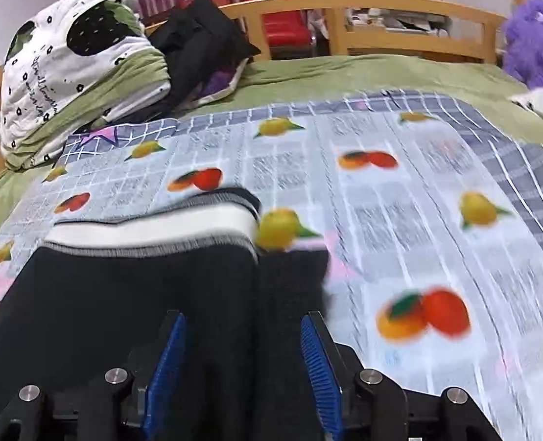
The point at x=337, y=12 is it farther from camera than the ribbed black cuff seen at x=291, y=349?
Yes
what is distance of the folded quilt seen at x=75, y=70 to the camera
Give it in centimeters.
57.0 centimeters
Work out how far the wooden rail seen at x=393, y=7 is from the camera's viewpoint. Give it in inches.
31.3 inches
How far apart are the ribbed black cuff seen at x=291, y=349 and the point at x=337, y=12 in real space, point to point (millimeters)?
1064 millimeters
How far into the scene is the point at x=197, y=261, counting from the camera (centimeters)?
18.8 centimeters
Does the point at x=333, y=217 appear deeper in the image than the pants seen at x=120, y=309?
Yes
